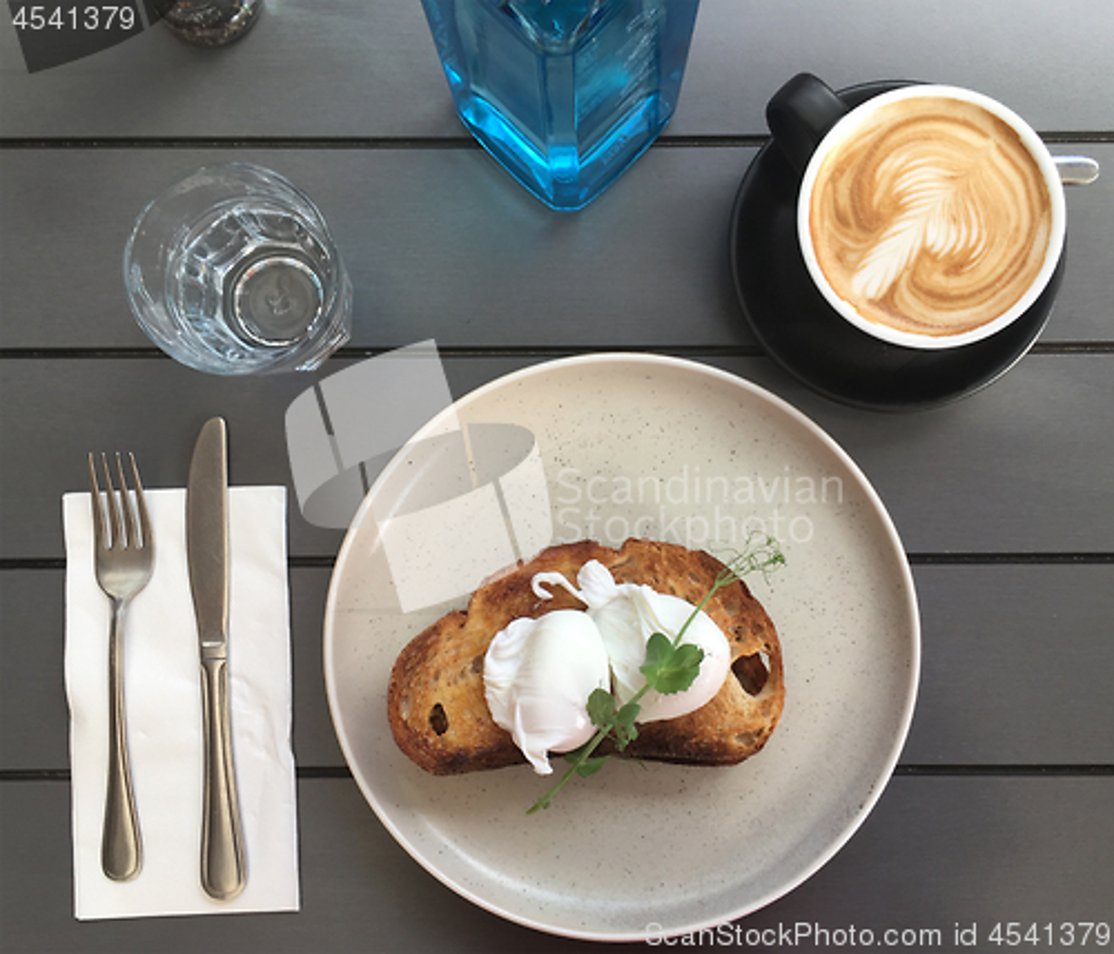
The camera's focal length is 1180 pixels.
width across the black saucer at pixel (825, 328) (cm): 13.8
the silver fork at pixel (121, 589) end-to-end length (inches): 7.7
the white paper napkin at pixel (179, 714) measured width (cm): 10.1
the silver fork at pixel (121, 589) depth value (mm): 543
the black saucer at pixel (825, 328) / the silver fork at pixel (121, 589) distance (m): 0.339
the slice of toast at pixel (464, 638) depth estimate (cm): 51.4
